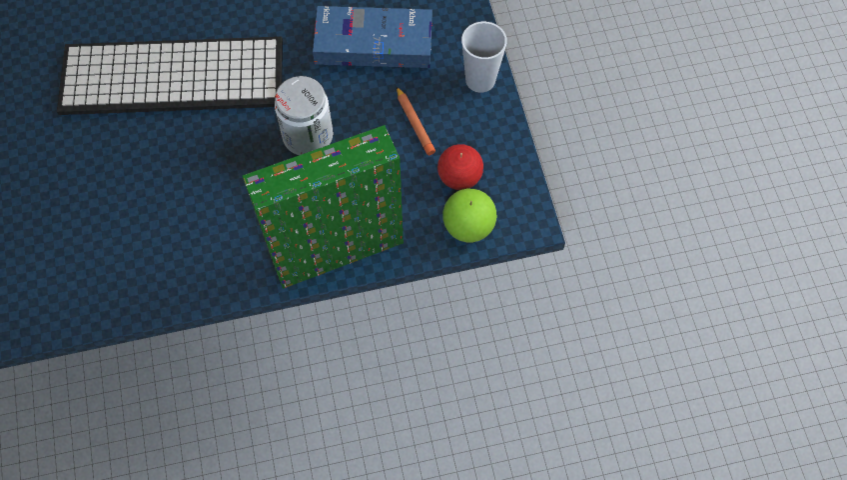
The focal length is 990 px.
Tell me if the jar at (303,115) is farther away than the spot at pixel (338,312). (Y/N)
N
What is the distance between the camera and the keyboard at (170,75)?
I'd estimate 5.3 ft.
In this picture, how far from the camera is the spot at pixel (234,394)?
I'd estimate 6.6 ft.
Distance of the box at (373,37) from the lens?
Looks like 5.3 ft.
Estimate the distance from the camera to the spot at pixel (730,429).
Approximately 6.6 ft.
